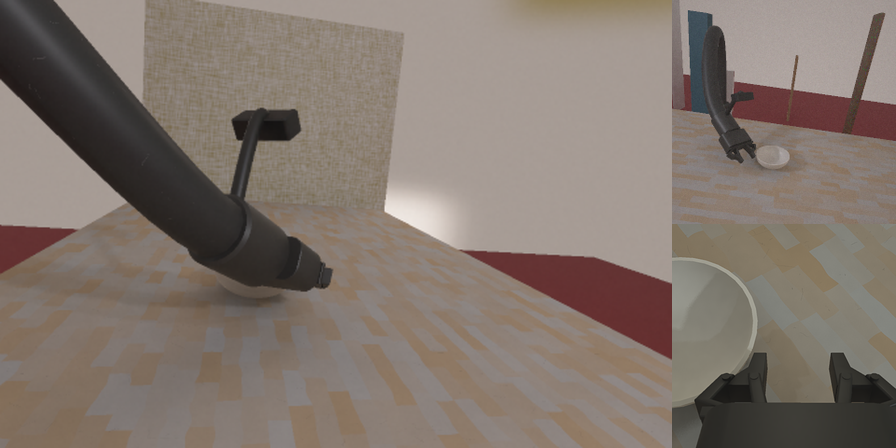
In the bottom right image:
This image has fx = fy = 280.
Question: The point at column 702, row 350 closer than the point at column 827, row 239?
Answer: Yep.

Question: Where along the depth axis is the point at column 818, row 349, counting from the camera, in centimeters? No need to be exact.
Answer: 22 centimeters, roughly.

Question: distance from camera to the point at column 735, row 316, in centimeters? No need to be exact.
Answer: Roughly 21 centimeters from the viewpoint.

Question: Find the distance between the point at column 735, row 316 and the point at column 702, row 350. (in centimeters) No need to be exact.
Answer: Approximately 4 centimeters.

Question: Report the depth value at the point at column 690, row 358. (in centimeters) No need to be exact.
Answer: Around 20 centimeters.

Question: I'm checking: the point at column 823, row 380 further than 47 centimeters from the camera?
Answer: Nope.

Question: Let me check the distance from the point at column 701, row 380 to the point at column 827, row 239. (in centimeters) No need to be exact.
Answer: About 18 centimeters, straight-line.

